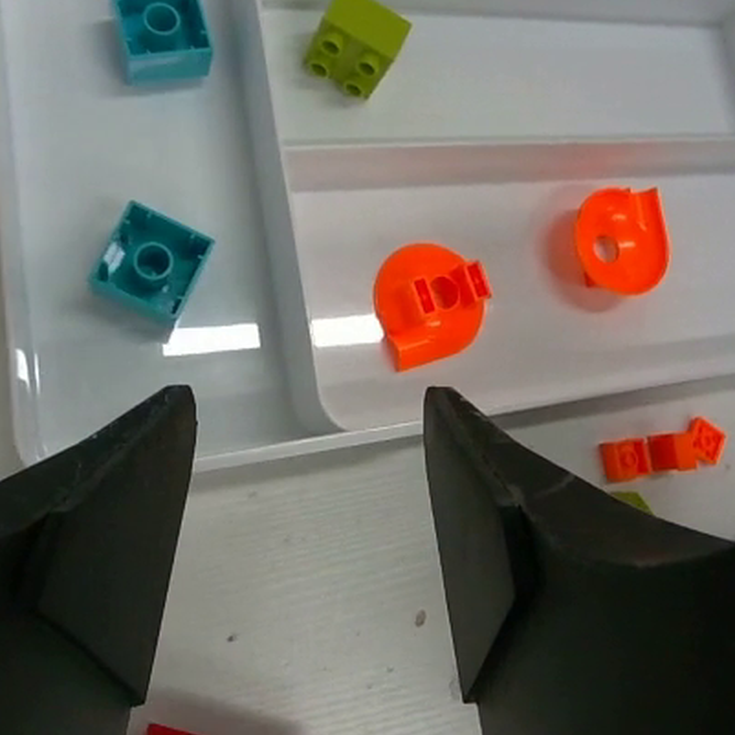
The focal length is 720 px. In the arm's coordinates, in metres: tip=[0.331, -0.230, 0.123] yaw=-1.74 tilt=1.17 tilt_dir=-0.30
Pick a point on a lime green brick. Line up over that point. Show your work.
Lime green brick: pixel (362, 33)
Where the gripper would land: (240, 448)
Gap right in the image: about 0.035 m
Gap up in the image: about 0.151 m
Image right, in the arm's axes = (cos(yaw), sin(yaw)) = (cos(-1.74), sin(-1.74)) = (-0.168, -0.986)
Image up, in the arm's axes = (-sin(yaw), cos(yaw)) = (0.986, -0.168)
Move = gap right * image right + gap up * image up = 0.035 * (-0.168, -0.986) + 0.151 * (0.986, -0.168) = (0.143, -0.060) m
Goal = tip + move = (0.331, -0.230) + (0.143, -0.060) = (0.474, -0.290) m
Length of the move = sqrt(0.143^2 + (-0.060)^2) = 0.155 m
Already lined up (within 0.02 m)? 0.155 >= 0.02, so no
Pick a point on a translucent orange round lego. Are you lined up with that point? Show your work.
Translucent orange round lego: pixel (622, 235)
Where the gripper would land: (240, 448)
Gap right in the image: about 0.159 m
Gap up in the image: about 0.092 m
Image right, in the arm's axes = (cos(yaw), sin(yaw)) = (cos(-1.74), sin(-1.74)) = (-0.168, -0.986)
Image up, in the arm's axes = (-sin(yaw), cos(yaw)) = (0.986, -0.168)
Move = gap right * image right + gap up * image up = 0.159 * (-0.168, -0.986) + 0.092 * (0.986, -0.168) = (0.064, -0.172) m
Goal = tip + move = (0.331, -0.230) + (0.064, -0.172) = (0.395, -0.402) m
Length of the move = sqrt(0.064^2 + (-0.172)^2) = 0.184 m
Lined up (within 0.02 m)? 0.184 >= 0.02, so no
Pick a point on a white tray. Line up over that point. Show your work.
White tray: pixel (609, 57)
Where the gripper would land: (240, 448)
Gap right in the image: about 0.172 m
Gap up in the image: about 0.190 m
Image right, in the arm's axes = (cos(yaw), sin(yaw)) = (cos(-1.74), sin(-1.74)) = (-0.168, -0.986)
Image up, in the arm's axes = (-sin(yaw), cos(yaw)) = (0.986, -0.168)
Move = gap right * image right + gap up * image up = 0.172 * (-0.168, -0.986) + 0.190 * (0.986, -0.168) = (0.158, -0.202) m
Goal = tip + move = (0.331, -0.230) + (0.158, -0.202) = (0.489, -0.432) m
Length of the move = sqrt(0.158^2 + (-0.202)^2) = 0.256 m
Already lined up (within 0.02 m)? 0.256 >= 0.02, so no
